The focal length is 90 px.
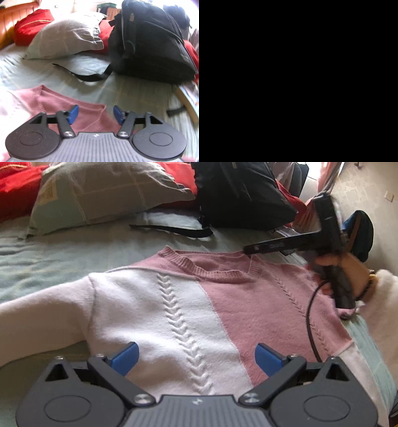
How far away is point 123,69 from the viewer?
0.942ft

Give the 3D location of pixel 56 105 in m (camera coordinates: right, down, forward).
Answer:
(-0.092, 0.045, 0.195)

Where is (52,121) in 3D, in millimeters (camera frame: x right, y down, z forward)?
(-45, 36, 82)

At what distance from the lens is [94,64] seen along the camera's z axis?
356mm

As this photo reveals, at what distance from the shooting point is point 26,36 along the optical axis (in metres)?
0.498

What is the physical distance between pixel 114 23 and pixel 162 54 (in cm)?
21.0

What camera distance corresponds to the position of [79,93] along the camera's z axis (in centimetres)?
24.2

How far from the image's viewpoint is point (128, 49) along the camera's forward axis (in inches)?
8.05

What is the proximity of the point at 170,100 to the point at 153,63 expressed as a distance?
5.95 inches

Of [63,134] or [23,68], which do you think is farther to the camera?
[23,68]

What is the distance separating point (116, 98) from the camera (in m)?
0.238

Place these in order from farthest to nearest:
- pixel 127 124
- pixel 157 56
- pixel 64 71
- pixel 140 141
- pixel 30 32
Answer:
pixel 30 32, pixel 64 71, pixel 157 56, pixel 127 124, pixel 140 141

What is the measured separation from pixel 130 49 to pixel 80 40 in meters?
0.203

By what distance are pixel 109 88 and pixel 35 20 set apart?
981 millimetres

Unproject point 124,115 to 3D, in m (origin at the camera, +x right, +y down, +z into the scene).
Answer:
(0.030, 0.032, 0.091)

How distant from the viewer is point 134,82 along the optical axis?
0.289m

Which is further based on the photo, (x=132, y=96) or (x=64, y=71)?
(x=64, y=71)

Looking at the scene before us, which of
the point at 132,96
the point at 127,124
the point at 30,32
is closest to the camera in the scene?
the point at 127,124

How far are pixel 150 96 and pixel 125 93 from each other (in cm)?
8.3

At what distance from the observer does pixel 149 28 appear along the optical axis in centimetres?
19.2

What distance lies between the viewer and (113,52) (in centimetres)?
28.0

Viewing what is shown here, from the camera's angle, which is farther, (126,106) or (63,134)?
(126,106)

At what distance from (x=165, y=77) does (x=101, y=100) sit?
0.781 feet
